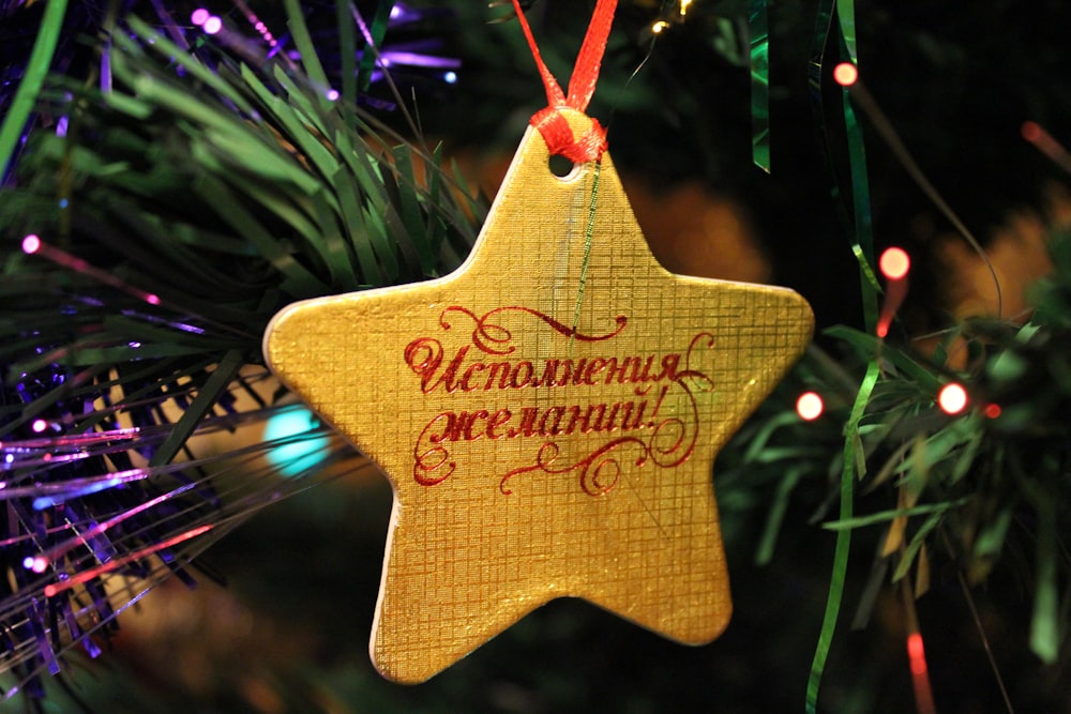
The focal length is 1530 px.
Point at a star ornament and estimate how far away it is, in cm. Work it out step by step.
Position in the image: (543, 418)
Edge pixels: (380, 670), (650, 255)
Span in pixels = sqrt((650 - 380)**2 + (670 - 255)**2) = 495 px
Real span ~ 7.3 cm
Depth = focal length * real span / span in pixels = 1530 * 7.3 / 495 = 22.6 cm
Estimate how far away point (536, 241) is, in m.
0.22
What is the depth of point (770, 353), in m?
0.24
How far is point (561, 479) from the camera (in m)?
0.23
